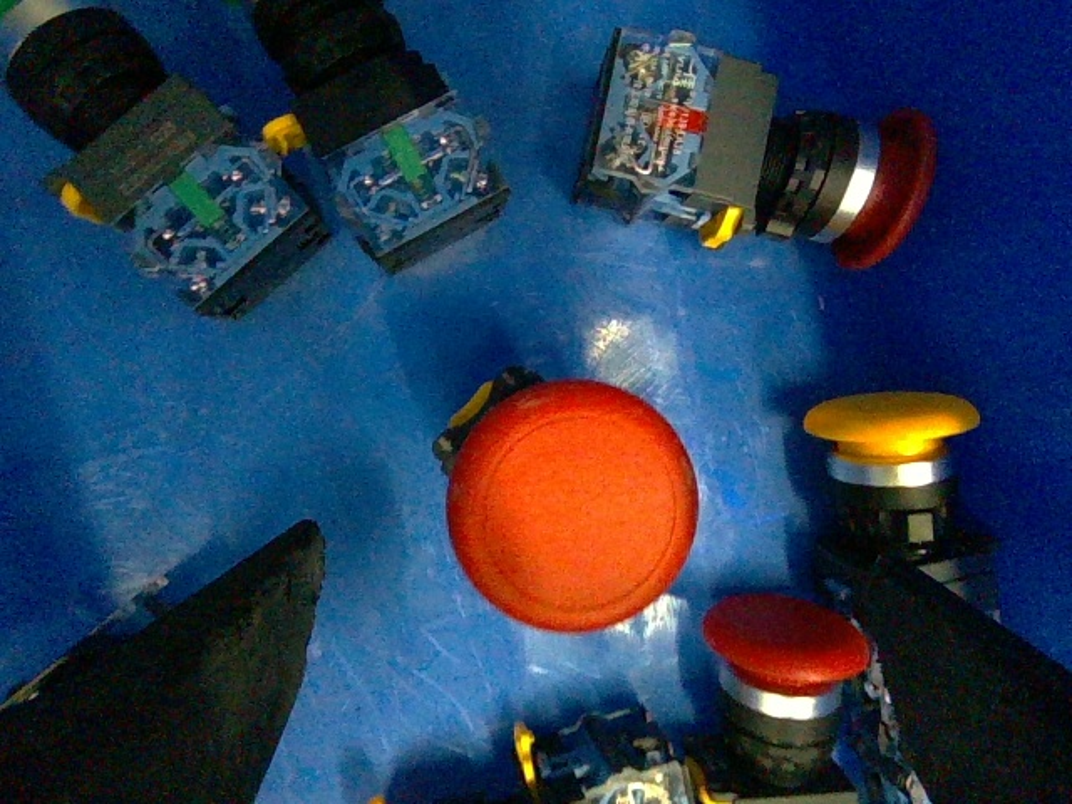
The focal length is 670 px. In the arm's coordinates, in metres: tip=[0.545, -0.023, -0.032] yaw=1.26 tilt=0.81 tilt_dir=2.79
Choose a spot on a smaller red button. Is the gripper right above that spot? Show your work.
Smaller red button: at (784, 645)
Where the gripper would land: (593, 550)
Offset right in the image ≈ 0.053 m
Offset up in the image ≈ -0.017 m
Image right, in the arm's axes = (cos(yaw), sin(yaw)) = (cos(1.26), sin(1.26)) = (0.306, 0.952)
Image up, in the arm's axes = (-sin(yaw), cos(yaw)) = (-0.952, 0.306)
Move = offset right · image right + offset up · image up = 0.053 · (0.306, 0.952) + (-0.017) · (-0.952, 0.306) = (0.032, 0.045) m
Goal = tip + move = (0.545, -0.023) + (0.032, 0.045) = (0.577, 0.022) m
Length of the move = √(0.032² + 0.045²) = 0.055 m
Lined up (within 0.02 m)? 0.055 ≥ 0.02, so no
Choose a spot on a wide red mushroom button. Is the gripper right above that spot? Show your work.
Wide red mushroom button: at (572, 503)
Where the gripper would land: (593, 550)
Offset right in the image ≈ -0.004 m
Offset up in the image ≈ 0.006 m
Image right, in the arm's axes = (cos(yaw), sin(yaw)) = (cos(1.26), sin(1.26)) = (0.306, 0.952)
Image up, in the arm's axes = (-sin(yaw), cos(yaw)) = (-0.952, 0.306)
Move = offset right · image right + offset up · image up = -0.004 · (0.306, 0.952) + 0.006 · (-0.952, 0.306) = (-0.007, -0.002) m
Goal = tip + move = (0.545, -0.023) + (-0.007, -0.002) = (0.538, -0.025) m
Length of the move = √((-0.007)² + (-0.002)²) = 0.007 m
Lined up (within 0.02 m)? 0.007 < 0.02, so yes
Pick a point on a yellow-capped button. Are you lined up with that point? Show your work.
Yellow-capped button: at (890, 427)
Where the gripper would land: (593, 550)
Offset right in the image ≈ 0.075 m
Offset up in the image ≈ 0.032 m
Image right, in the arm's axes = (cos(yaw), sin(yaw)) = (cos(1.26), sin(1.26)) = (0.306, 0.952)
Image up, in the arm's axes = (-sin(yaw), cos(yaw)) = (-0.952, 0.306)
Move = offset right · image right + offset up · image up = 0.075 · (0.306, 0.952) + 0.032 · (-0.952, 0.306) = (-0.008, 0.081) m
Goal = tip + move = (0.545, -0.023) + (-0.008, 0.081) = (0.537, 0.058) m
Length of the move = √((-0.008)² + 0.081²) = 0.081 m
Lined up (within 0.02 m)? 0.081 ≥ 0.02, so no
